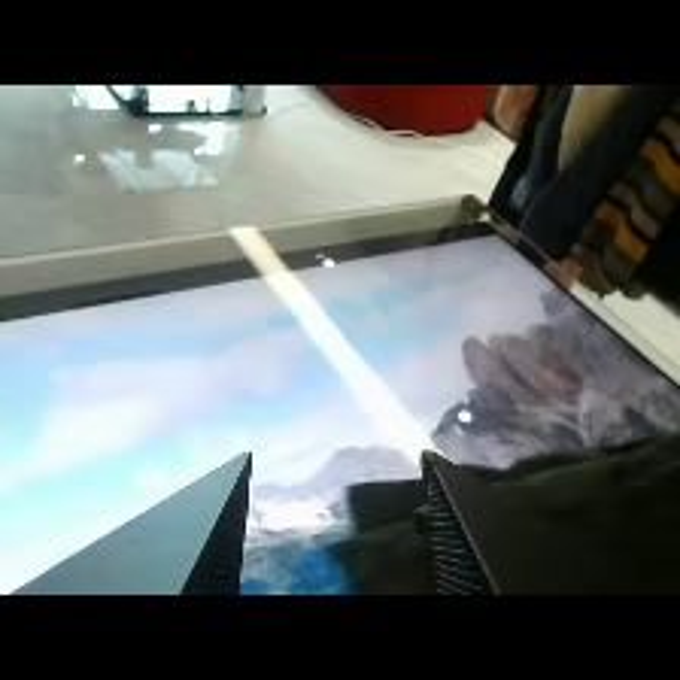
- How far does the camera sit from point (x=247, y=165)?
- Roughly 128 centimetres.
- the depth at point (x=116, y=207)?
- Estimated at 110 centimetres.
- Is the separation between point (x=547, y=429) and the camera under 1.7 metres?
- Yep.
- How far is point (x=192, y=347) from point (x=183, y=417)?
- Looks like 12 centimetres.
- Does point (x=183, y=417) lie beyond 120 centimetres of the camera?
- Nope.
